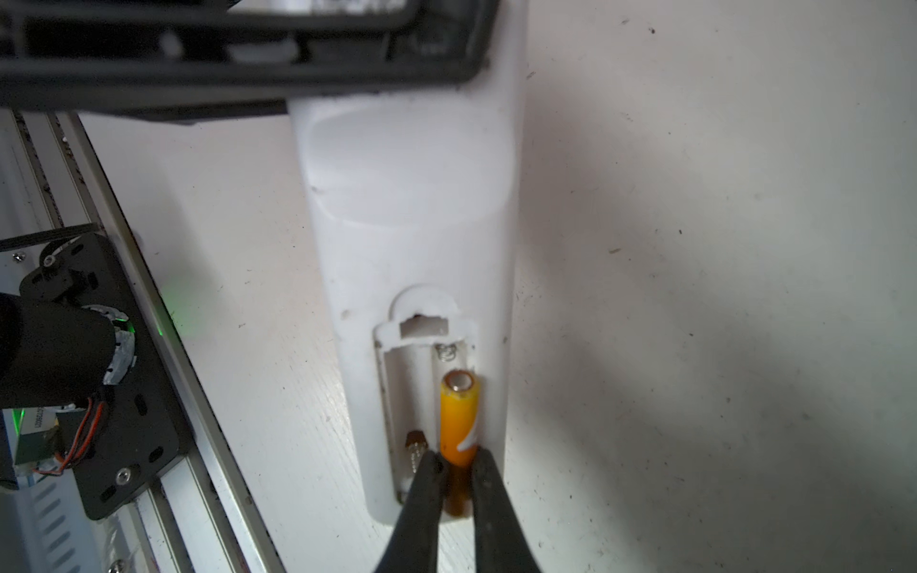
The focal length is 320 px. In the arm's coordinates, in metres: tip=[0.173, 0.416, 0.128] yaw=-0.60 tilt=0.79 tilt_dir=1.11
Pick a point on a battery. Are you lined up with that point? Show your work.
Battery: at (460, 388)
Going straight down, the gripper lands at: (453, 465)
Gap right in the picture ≈ 0.004 m
Gap up in the picture ≈ 0.020 m
Picture right, in the arm's axes = (cos(yaw), sin(yaw)) = (cos(-0.60), sin(-0.60)) = (0.825, -0.565)
Picture up, in the arm's axes = (-sin(yaw), cos(yaw)) = (0.565, 0.825)
Move = gap right × picture right + gap up × picture up = 0.004 × (0.825, -0.565) + 0.020 × (0.565, 0.825) = (0.015, 0.014) m
Goal = tip + move = (0.173, 0.416) + (0.015, 0.014) = (0.188, 0.430) m
Distance to move = √(0.015² + 0.014²) = 0.021 m
Lined up (within 0.02 m)? 0.021 ≥ 0.02, so no
